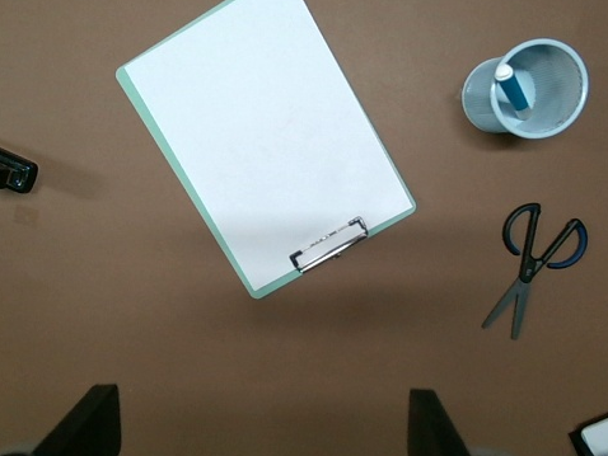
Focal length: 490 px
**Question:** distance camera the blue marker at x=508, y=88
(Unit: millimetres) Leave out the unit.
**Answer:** 460

